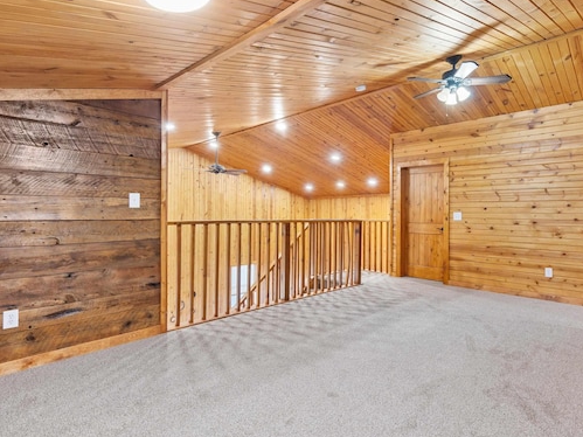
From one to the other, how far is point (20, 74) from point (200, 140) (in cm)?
520

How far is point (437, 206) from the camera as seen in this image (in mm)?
5618

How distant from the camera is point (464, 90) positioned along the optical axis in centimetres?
347

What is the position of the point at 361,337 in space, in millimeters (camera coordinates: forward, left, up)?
(3196, -628, -1046)

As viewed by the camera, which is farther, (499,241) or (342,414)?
(499,241)

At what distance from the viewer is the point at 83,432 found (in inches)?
75.9

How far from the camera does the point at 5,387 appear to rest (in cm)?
246

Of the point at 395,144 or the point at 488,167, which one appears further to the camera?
the point at 395,144

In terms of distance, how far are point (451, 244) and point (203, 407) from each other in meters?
4.36

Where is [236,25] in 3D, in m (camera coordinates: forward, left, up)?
(2.22, 0.33, 1.20)

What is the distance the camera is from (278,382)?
7.81 ft

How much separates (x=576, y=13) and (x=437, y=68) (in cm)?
134

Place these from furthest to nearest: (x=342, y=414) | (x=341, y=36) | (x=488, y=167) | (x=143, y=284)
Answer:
(x=488, y=167), (x=143, y=284), (x=341, y=36), (x=342, y=414)

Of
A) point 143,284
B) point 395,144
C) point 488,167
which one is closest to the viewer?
point 143,284

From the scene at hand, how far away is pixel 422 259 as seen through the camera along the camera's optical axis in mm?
5876

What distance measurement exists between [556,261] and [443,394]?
3264 mm

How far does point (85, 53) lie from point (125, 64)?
0.36 meters

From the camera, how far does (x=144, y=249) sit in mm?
3305

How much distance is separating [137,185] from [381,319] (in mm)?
2676

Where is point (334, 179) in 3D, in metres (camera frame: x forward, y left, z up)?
(8.61, -1.06, 0.95)

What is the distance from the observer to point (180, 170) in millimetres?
8575

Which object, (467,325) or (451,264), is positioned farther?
(451,264)

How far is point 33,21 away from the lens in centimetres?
179
